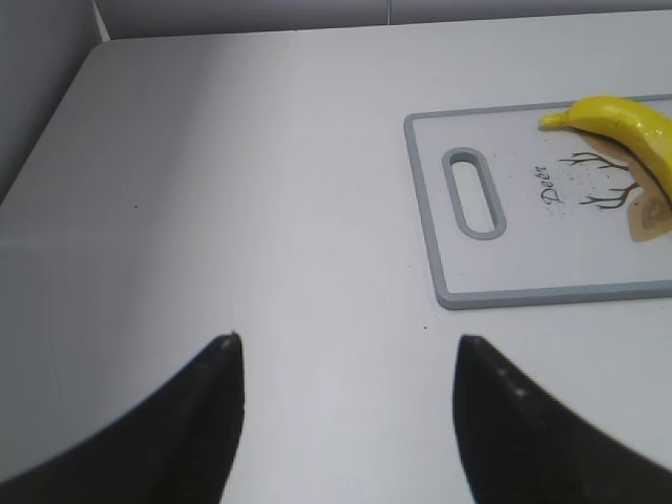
distance between the surface at (226, 20) and the surface at (38, 303): 17.6 in
the surface at (393, 124) depth: 21.0 in
spatial distance the surface at (140, 384) to the surface at (549, 151): 15.8 in
the surface at (140, 384) distance to camera: 14.4 in
camera-to-surface at (194, 229) distance: 18.1 in
farther target (the surface at (38, 303), the surface at (226, 20)): the surface at (226, 20)
the surface at (567, 40) observed depth: 23.9 in
